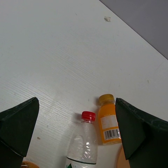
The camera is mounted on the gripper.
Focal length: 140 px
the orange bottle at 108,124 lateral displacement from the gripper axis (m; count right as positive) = 0.067
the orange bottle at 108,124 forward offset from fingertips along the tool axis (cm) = 5.0
